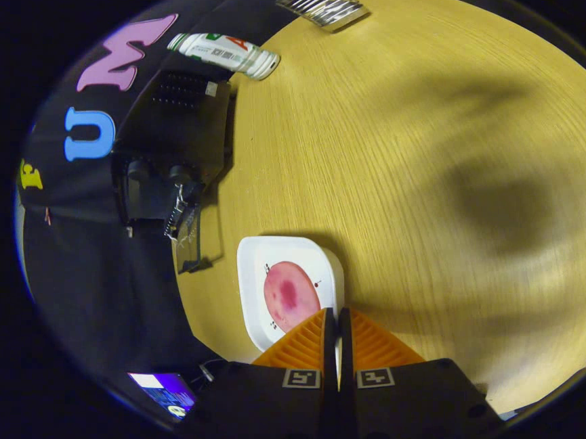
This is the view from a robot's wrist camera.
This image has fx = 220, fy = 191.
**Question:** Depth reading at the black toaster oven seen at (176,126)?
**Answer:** 27.0 cm

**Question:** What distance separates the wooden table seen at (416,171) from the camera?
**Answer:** 11.5 cm

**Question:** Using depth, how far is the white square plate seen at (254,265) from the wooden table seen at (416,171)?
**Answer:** 20.0 cm

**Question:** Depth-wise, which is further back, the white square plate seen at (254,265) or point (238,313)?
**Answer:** Point (238,313)

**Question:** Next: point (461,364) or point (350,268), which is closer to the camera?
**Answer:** Point (461,364)

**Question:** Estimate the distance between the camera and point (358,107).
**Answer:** 14.9 cm

